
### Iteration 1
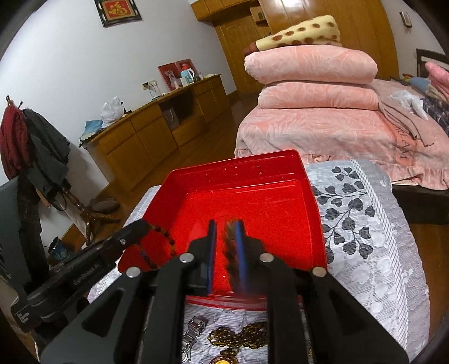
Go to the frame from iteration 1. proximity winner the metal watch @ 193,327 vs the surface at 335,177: the metal watch @ 193,327

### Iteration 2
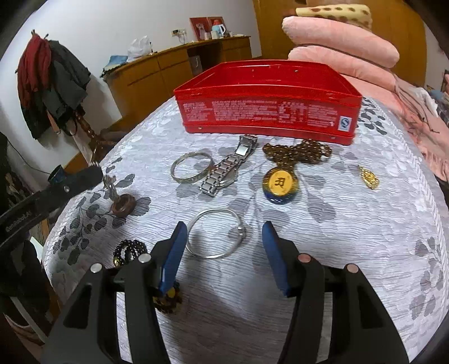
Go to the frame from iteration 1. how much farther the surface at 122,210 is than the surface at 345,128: 868 mm

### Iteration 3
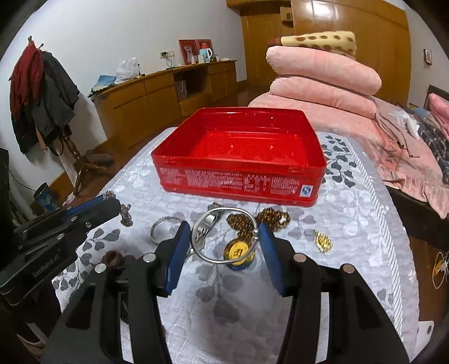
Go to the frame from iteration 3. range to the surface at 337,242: 173 mm
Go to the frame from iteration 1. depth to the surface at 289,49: 560 mm
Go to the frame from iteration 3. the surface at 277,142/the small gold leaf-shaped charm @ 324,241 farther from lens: the surface at 277,142
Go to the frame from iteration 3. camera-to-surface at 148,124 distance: 1541 mm
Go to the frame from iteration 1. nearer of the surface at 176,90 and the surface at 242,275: the surface at 242,275
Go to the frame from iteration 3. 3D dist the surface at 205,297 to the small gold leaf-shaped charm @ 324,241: 150 mm
